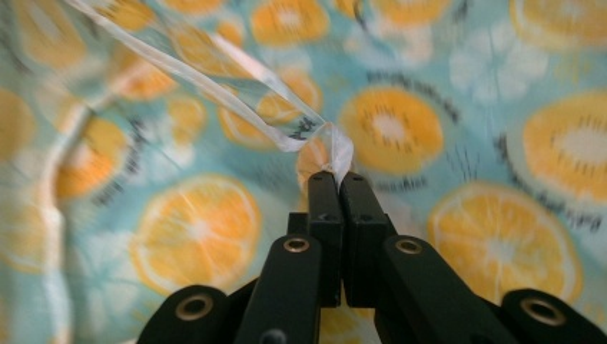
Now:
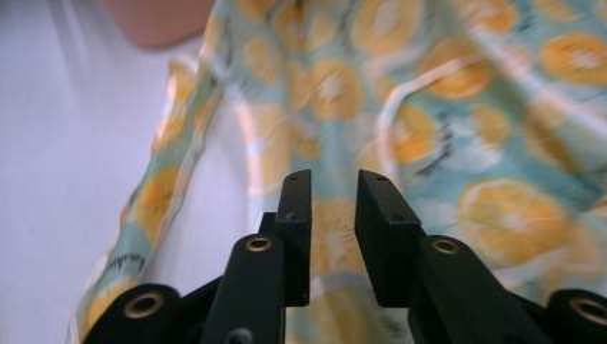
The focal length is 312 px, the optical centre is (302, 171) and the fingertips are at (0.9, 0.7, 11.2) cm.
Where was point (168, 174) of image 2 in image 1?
out of view
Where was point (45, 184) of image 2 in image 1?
out of view
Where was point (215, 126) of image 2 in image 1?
out of view
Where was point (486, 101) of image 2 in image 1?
[183, 92]
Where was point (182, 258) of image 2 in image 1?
out of view
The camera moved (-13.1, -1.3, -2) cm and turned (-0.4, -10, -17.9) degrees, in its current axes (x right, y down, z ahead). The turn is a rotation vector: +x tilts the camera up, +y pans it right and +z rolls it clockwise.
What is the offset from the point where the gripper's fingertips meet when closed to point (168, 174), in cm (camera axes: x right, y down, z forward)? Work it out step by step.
Same point in image 1: out of view, so can't triangulate
Depth by eye ≈ 18.1 cm
Right of the camera = (x - centre x) · depth / focal length = (168 - 302) · 18.1 / 312 = -7.8 cm
Down from the camera = (y - centre y) · depth / focal length = (174 - 171) · 18.1 / 312 = 0.2 cm
From the fingertips = (right, down, depth) - fingertips = (-7.8, 0.2, 18.1) - (0.9, 0.7, 11.2) = (-8.7, -0.5, 6.9) cm
Between the fingers? no
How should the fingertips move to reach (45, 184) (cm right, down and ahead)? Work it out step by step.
Same point in image 1: out of view, so can't triangulate
Depth by eye ≈ 19.0 cm
Right of the camera ≈ -15.9 cm
Down from the camera ≈ 0.8 cm
From the fingertips = (right, down, depth) - fingertips = (-15.9, 0.8, 19.0) - (0.9, 0.7, 11.2) = (-16.8, 0.1, 7.8) cm
Between the fingers? no
